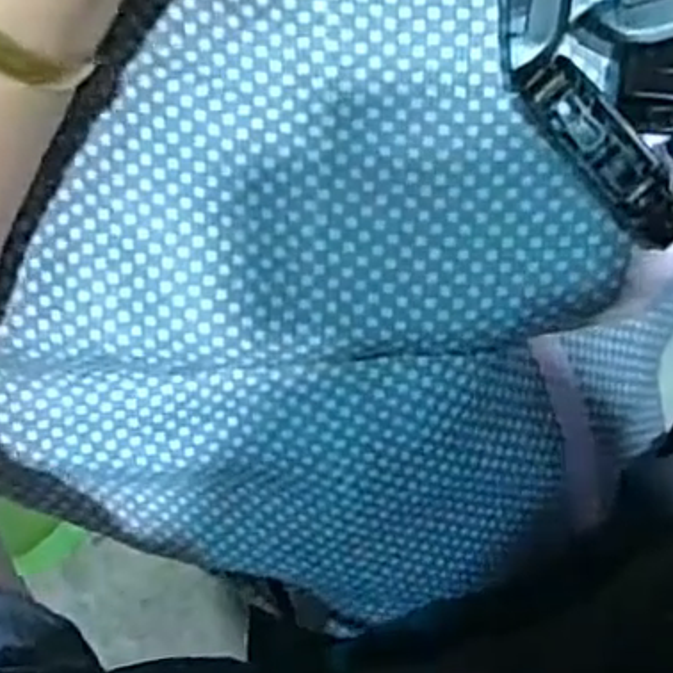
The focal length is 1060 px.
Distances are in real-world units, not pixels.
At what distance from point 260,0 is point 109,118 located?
5.3cm

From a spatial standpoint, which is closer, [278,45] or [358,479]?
[278,45]

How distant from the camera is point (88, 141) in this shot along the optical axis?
0.32 meters

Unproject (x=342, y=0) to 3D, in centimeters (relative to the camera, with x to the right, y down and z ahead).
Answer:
(0.3, -9.0, 30.9)

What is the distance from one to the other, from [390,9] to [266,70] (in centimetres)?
3.8

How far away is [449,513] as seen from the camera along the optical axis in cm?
40.6

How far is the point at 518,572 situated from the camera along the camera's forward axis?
1.369 feet

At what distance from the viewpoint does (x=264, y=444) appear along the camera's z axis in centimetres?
39.0

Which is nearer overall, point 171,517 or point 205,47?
point 205,47

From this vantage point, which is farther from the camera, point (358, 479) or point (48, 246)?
point (358, 479)

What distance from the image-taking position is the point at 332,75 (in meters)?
0.31

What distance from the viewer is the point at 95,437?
1.185 feet

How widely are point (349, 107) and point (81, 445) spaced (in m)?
0.14

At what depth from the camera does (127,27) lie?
31.7 centimetres

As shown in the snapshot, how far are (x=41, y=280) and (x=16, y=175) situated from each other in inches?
1.79

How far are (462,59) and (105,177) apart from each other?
105 millimetres

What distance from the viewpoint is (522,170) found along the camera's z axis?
0.980 ft

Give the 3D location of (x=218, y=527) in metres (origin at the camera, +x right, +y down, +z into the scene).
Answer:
(-0.044, 0.072, 0.395)

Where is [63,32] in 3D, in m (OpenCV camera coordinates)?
(-0.057, -0.063, 0.248)

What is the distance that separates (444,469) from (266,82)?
0.16 metres

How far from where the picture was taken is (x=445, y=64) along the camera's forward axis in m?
0.30
